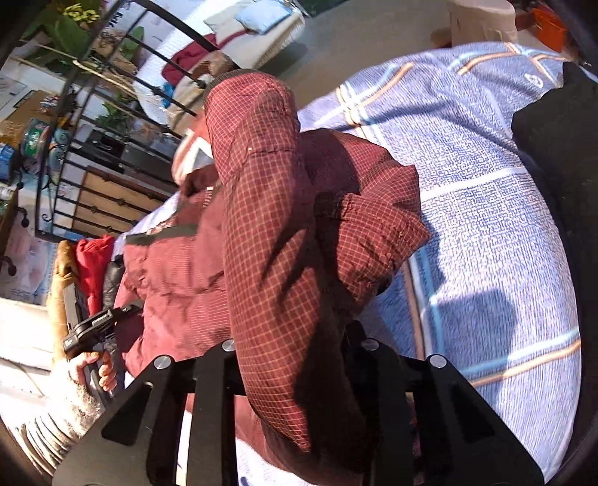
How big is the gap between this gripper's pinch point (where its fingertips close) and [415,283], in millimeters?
99

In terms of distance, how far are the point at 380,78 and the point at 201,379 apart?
314 mm

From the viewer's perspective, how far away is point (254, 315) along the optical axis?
70 mm

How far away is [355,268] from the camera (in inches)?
3.93

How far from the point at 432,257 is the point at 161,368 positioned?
18.9 centimetres

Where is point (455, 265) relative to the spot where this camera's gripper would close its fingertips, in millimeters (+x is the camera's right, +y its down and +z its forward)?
(122, -17, 22)

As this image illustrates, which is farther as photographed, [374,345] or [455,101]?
[455,101]

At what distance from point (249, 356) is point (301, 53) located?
1788mm

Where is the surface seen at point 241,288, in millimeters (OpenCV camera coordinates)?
(-19, 16, 75)

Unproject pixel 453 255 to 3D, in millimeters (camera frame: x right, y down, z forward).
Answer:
(122, 12, 154)

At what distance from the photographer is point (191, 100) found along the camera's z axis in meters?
1.026

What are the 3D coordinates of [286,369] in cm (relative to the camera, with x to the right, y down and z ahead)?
(-0.4, 3.9, 6.2)

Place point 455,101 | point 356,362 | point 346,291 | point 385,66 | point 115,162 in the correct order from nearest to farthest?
1. point 356,362
2. point 346,291
3. point 455,101
4. point 385,66
5. point 115,162

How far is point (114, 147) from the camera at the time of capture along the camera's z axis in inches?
42.61

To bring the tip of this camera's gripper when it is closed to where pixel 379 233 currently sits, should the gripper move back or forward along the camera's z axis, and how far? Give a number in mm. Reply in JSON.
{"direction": "back", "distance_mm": 27}

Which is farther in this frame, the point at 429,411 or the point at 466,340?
the point at 466,340

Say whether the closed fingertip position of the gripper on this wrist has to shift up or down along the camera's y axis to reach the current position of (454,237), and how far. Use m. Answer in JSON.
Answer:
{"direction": "up", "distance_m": 0.040}

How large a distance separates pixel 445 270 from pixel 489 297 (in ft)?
0.150

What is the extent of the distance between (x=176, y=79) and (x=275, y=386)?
5.794 feet

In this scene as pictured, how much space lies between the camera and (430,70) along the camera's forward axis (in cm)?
17.5

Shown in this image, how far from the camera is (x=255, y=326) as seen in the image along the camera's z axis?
6.9 centimetres

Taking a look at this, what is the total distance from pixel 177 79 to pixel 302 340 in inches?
68.58

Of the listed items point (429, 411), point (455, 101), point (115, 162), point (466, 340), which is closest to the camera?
point (429, 411)

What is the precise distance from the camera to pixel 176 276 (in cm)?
25.0

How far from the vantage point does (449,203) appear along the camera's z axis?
16.3 cm

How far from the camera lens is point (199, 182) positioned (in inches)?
13.19

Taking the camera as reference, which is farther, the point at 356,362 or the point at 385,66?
the point at 385,66
